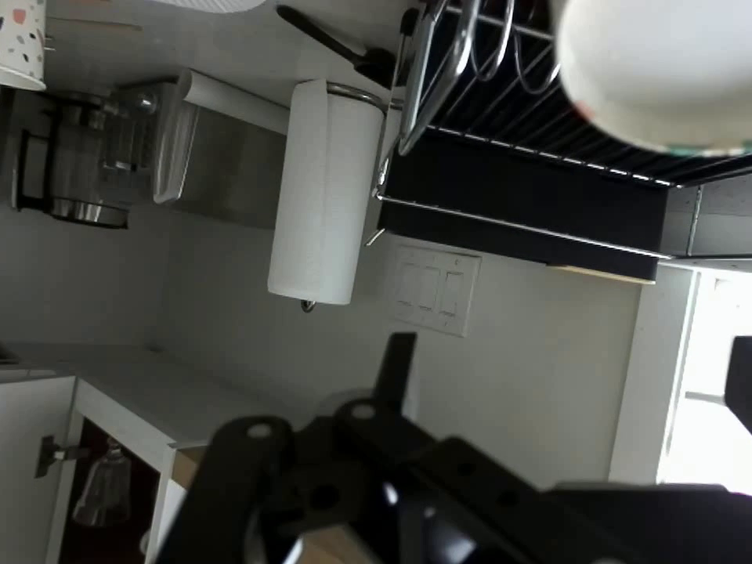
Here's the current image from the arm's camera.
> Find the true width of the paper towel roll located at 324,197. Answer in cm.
12 centimetres
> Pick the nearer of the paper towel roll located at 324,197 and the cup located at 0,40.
The cup
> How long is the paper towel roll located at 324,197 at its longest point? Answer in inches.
11 inches
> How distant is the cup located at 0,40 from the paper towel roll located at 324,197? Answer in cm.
35 centimetres
